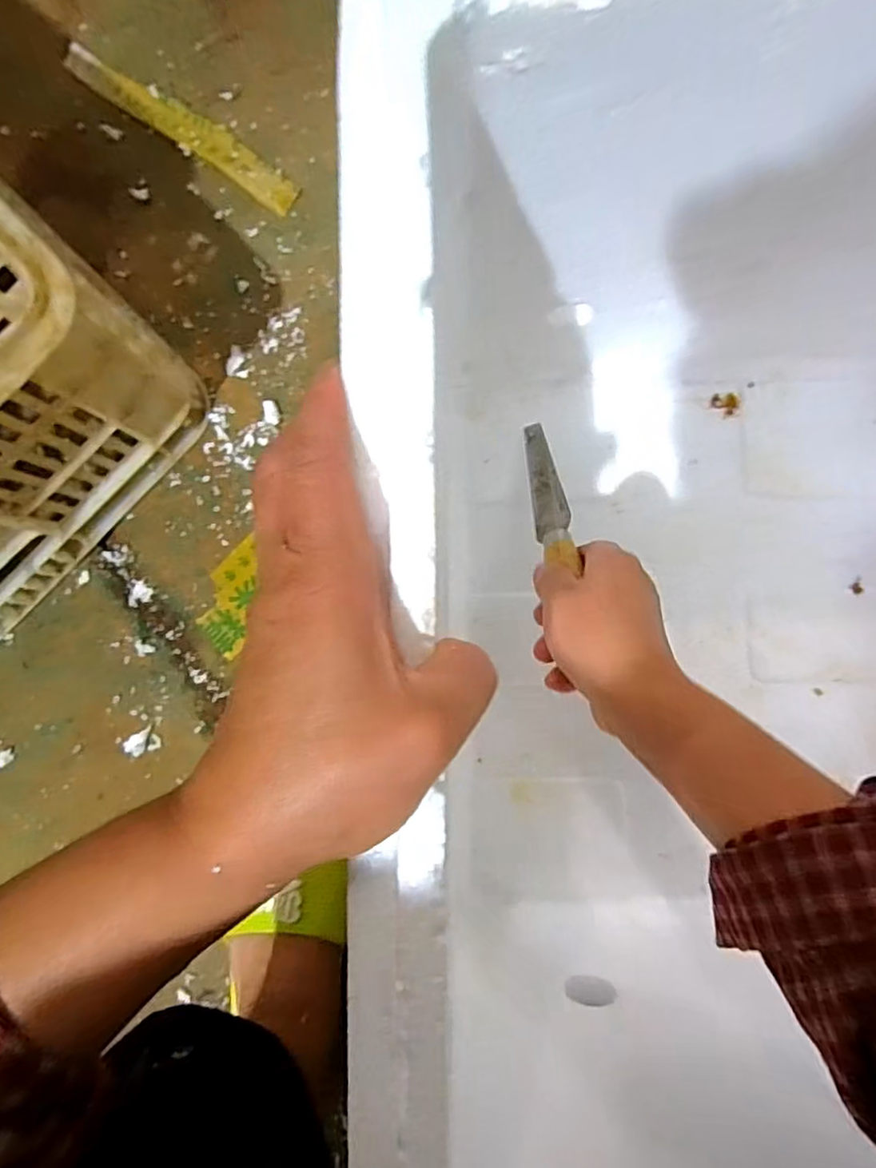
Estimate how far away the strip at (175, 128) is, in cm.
49.4
